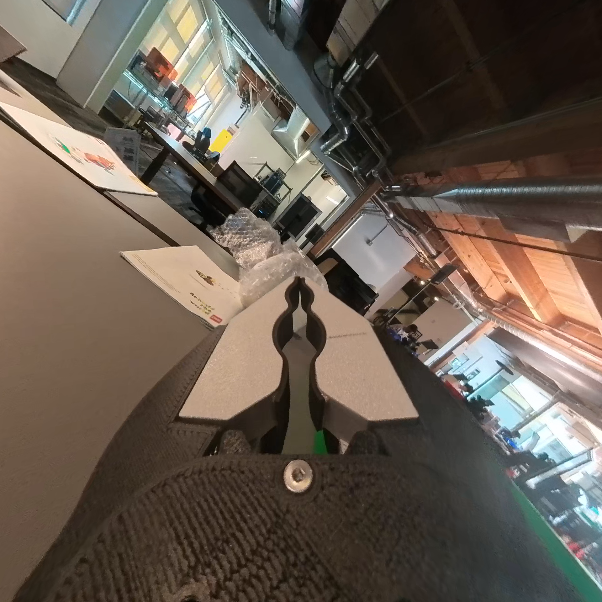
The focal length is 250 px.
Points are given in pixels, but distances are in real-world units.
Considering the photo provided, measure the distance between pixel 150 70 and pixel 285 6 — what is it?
2637 mm

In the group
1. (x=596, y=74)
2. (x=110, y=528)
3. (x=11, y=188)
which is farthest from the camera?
(x=596, y=74)

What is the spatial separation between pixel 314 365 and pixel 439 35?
4.094 m

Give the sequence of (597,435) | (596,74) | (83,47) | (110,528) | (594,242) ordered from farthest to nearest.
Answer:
(597,435) → (83,47) → (594,242) → (596,74) → (110,528)

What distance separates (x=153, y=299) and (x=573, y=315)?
723.3 centimetres

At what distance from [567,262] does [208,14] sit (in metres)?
7.087

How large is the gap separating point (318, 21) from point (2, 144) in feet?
15.929

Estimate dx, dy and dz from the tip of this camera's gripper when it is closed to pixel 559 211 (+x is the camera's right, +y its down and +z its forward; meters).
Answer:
(2.241, -0.766, 2.038)

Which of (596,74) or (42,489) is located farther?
(596,74)

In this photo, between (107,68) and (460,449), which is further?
(107,68)

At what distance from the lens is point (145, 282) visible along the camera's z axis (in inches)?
9.56

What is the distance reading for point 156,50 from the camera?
4212 millimetres

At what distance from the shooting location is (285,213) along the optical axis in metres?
2.029

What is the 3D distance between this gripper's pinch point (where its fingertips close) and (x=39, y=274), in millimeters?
171

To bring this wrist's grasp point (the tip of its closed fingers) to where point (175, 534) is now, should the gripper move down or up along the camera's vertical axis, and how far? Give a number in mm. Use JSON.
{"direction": "down", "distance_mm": 53}

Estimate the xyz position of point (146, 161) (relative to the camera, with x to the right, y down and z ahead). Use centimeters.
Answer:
(-234.7, -212.8, 383.9)

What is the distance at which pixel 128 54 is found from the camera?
3.750m

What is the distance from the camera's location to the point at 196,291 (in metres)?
0.302

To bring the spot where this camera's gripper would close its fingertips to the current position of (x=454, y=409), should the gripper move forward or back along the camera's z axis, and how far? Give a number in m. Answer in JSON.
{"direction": "back", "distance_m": 0.087}

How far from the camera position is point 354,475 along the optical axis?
0.050m

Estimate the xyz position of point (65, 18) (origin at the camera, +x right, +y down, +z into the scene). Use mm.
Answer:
(-2960, -3555, 3177)

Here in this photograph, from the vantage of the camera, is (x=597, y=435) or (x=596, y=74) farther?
(x=597, y=435)

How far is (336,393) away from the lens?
0.232 feet

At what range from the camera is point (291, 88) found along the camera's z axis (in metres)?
4.144

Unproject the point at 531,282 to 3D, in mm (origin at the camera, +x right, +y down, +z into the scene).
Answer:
(4431, -364, 4846)

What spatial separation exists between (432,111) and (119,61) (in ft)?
15.029

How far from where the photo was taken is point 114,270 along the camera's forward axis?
223 mm
